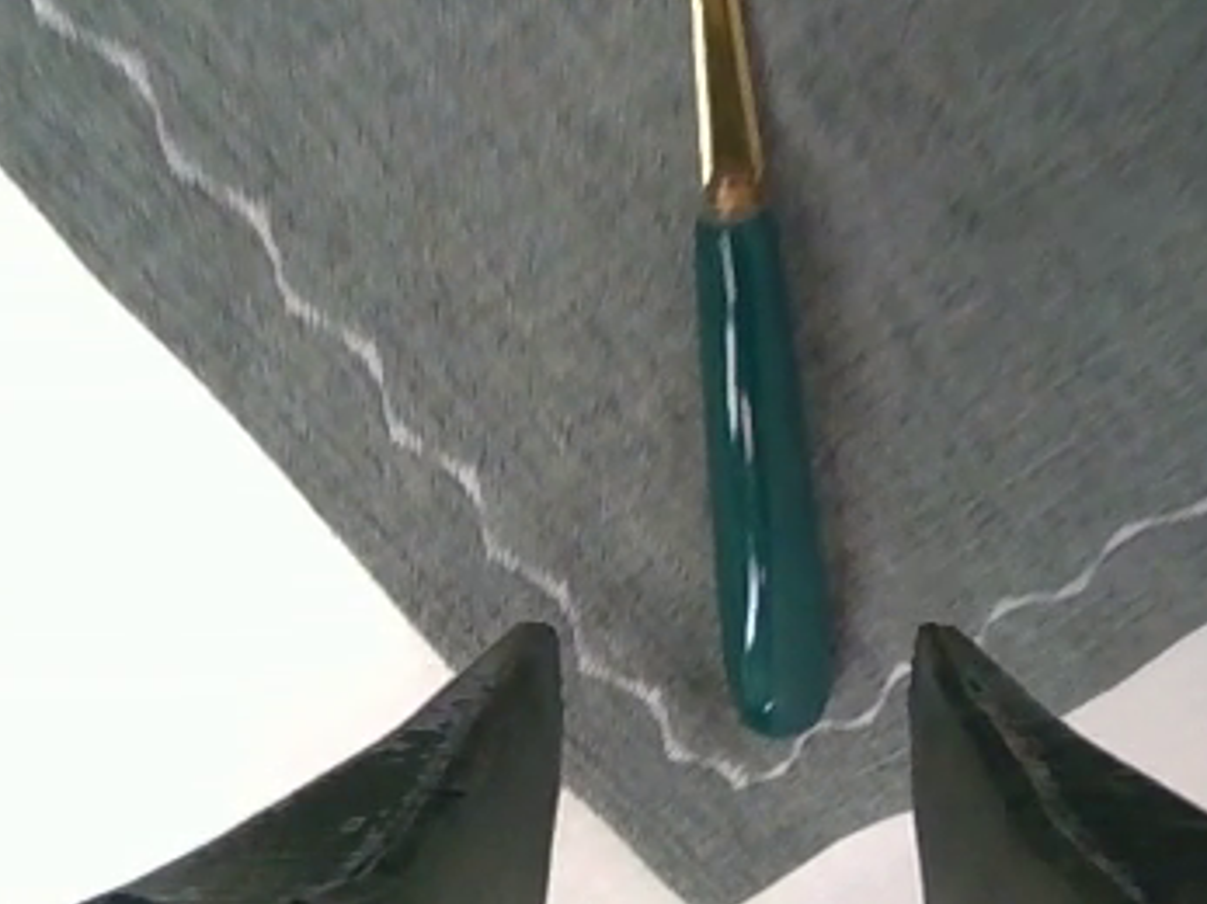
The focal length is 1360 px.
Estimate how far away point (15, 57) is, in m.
0.172
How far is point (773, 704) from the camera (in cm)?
21.1
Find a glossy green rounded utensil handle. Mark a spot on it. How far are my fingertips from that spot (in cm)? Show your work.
Where the fingertips would meet: pixel (731, 651), depth ~ 14.9 cm
Glossy green rounded utensil handle: pixel (773, 585), depth ~ 20.0 cm
Ahead = object depth - fingertip depth = 20.0 - 14.9 = 5.1 cm
Right of the fingertips ~ 0.6 cm
Down from the fingertips ~ -0.4 cm
Straight-line distance = sqrt(ahead**2 + right**2 + down**2) = sqrt(5.1**2 + 0.6**2 + (-0.4)**2) = 5.2 cm
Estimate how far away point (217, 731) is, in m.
0.218
